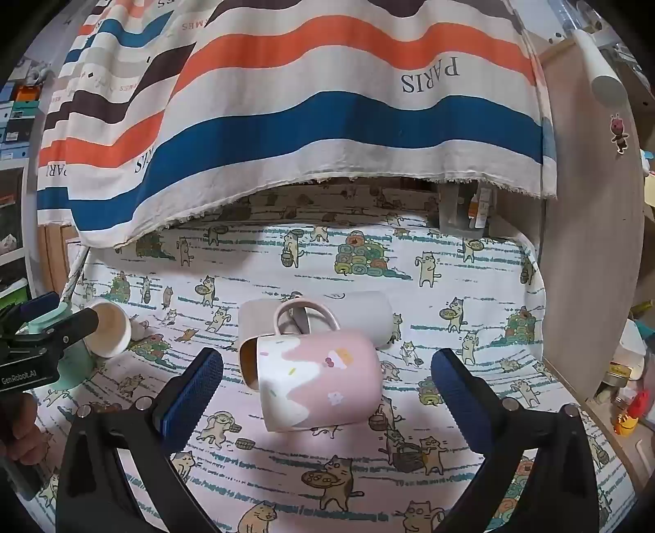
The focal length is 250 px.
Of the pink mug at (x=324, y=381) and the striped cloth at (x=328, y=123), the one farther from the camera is the striped cloth.
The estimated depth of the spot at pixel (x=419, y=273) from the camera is 34.6 cm.
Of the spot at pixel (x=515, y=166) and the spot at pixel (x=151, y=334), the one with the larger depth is the spot at pixel (x=151, y=334).
